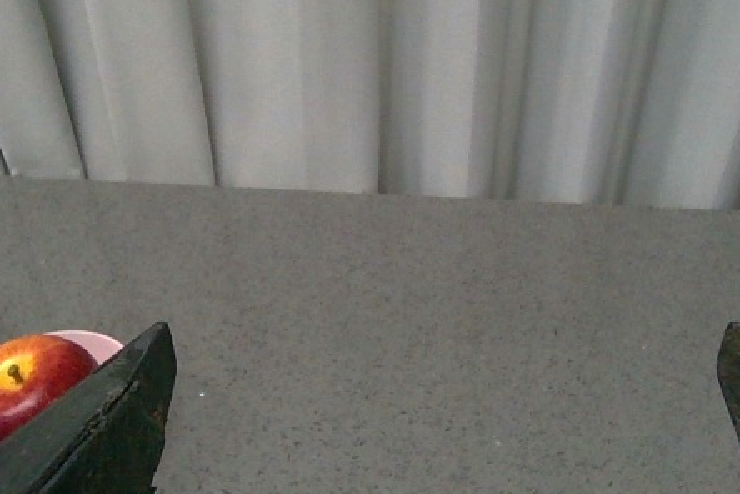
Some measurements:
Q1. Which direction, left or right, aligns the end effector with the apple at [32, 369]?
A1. left

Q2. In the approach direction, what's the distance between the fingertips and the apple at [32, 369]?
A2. 20cm

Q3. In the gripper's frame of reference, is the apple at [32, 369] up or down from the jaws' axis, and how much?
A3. down 20cm

